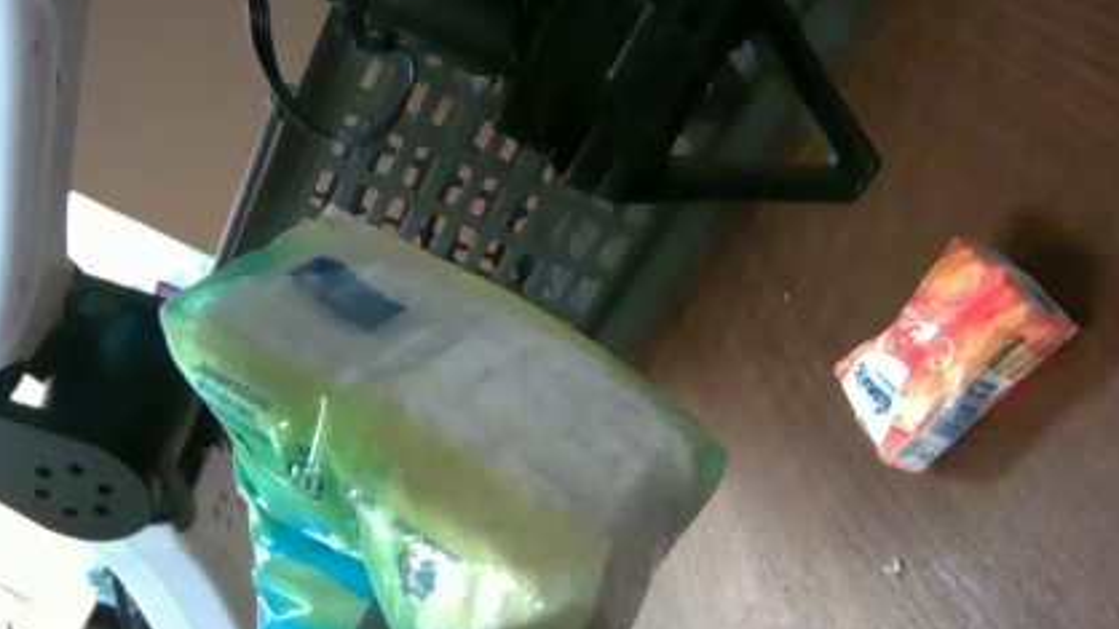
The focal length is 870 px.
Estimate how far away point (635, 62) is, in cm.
20.8
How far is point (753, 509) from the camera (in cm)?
40.6
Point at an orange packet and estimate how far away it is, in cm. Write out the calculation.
Location: (981, 325)
Opposite edges: (861, 425), (1026, 275)
Apparent size = sqrt((1026 - 861)**2 + (425 - 275)**2) = 223 px
Physical size ~ 7.5 cm
Distance = focal length * physical size / apparent size = 870 * 7.5 / 223 = 29.3 cm
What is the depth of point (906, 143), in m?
0.413
